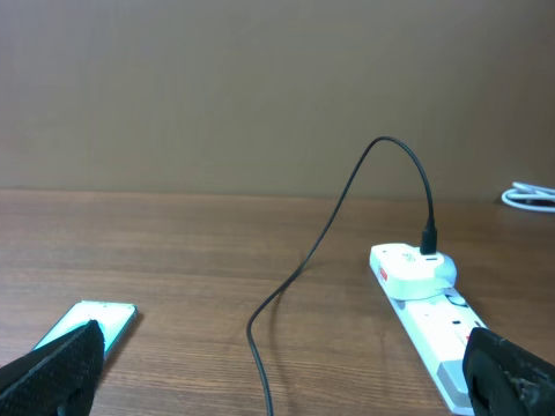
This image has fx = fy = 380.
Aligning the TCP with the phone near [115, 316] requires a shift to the left.
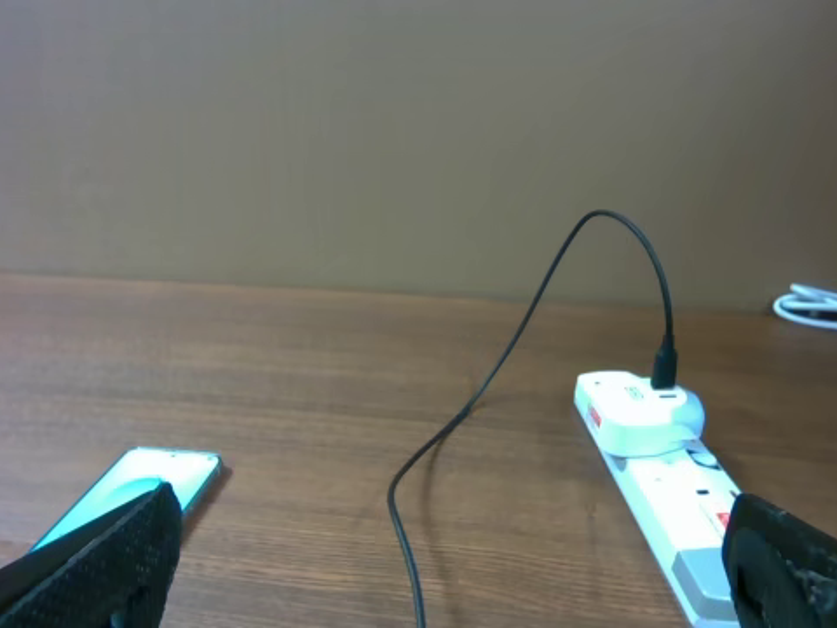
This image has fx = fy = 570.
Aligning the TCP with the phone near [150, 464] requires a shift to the left.
